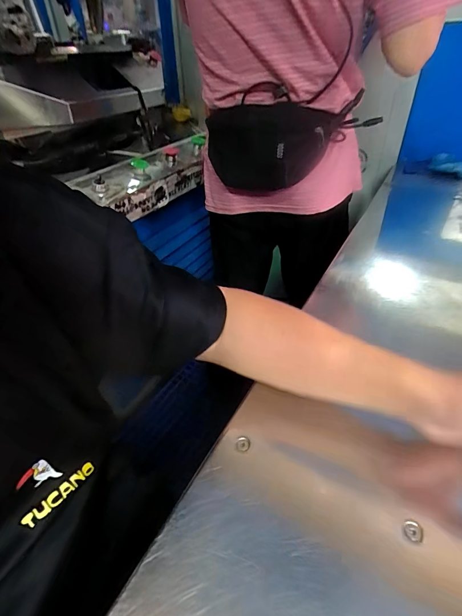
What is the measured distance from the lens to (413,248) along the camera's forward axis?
45.13 inches

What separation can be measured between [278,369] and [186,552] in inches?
6.64

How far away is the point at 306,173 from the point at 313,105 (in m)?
0.122

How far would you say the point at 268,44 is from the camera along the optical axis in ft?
1.988

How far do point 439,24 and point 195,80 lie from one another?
1.393 m

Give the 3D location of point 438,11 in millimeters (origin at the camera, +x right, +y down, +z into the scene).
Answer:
(313, -447, 509)

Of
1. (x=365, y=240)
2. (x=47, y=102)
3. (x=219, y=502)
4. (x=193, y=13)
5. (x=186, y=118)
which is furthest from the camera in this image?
(x=186, y=118)

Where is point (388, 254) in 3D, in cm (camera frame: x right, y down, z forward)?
(55.9, -19.0, 119.9)

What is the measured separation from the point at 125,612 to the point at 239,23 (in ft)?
2.675

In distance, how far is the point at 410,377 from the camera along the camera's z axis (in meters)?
0.287

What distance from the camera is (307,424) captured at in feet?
1.249

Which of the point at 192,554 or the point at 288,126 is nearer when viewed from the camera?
the point at 192,554

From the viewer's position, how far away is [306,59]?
59.7cm

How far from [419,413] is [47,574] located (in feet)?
1.101

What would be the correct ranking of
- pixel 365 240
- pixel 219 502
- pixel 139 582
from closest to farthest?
pixel 139 582 → pixel 219 502 → pixel 365 240

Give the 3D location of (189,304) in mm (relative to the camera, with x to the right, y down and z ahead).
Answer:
(-38, -3, 304)

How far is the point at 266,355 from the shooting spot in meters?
0.325

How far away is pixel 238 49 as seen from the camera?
2.093ft

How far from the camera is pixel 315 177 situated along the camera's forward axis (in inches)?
27.91

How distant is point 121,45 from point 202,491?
1.134 metres

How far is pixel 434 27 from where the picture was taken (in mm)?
509

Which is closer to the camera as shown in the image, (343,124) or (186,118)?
(343,124)

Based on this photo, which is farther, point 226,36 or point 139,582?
point 226,36
